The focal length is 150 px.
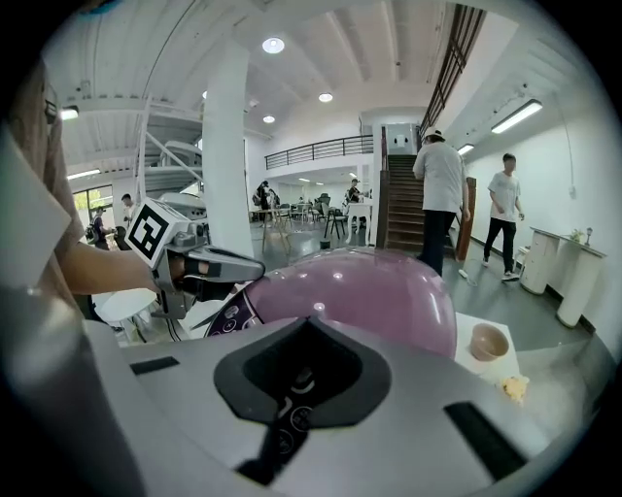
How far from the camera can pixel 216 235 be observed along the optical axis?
101.2cm

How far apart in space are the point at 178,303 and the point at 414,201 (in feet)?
13.139

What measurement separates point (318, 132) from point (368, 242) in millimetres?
6379

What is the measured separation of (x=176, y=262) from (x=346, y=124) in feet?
26.018

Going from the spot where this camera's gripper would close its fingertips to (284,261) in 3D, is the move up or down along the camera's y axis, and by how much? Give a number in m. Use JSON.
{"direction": "down", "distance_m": 0.195}

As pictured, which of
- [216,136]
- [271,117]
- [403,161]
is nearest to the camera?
[216,136]

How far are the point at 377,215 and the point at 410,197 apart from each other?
172.5 cm

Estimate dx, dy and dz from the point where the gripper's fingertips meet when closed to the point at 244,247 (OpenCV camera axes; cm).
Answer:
(-54.9, -4.8, 106.3)

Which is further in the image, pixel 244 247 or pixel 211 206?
pixel 244 247

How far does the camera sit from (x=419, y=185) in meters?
3.246

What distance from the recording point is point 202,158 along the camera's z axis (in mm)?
869

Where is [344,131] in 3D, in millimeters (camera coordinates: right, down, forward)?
(1545, -5260, 5617)

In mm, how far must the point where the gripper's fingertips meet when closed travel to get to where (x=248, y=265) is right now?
111

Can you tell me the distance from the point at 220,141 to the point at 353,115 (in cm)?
723.8

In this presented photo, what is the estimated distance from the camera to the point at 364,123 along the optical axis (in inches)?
212.61

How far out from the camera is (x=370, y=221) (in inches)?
96.87

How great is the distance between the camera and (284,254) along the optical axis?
262.6cm

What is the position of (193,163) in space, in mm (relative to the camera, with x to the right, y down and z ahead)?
(-961, -684, 923)

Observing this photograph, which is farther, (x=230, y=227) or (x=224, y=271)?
(x=230, y=227)

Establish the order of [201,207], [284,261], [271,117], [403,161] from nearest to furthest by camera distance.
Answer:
[201,207] < [284,261] < [403,161] < [271,117]

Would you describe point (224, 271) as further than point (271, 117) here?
No

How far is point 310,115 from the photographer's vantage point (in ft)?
18.824

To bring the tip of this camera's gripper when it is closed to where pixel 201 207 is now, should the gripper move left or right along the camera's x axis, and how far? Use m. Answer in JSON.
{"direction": "left", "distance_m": 0.923}

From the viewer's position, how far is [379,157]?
2.108m

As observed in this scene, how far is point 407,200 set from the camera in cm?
304.1

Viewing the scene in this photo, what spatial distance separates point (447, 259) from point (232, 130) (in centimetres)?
311.9

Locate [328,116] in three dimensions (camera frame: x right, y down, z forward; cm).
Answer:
(85.7, -608.6, 554.2)
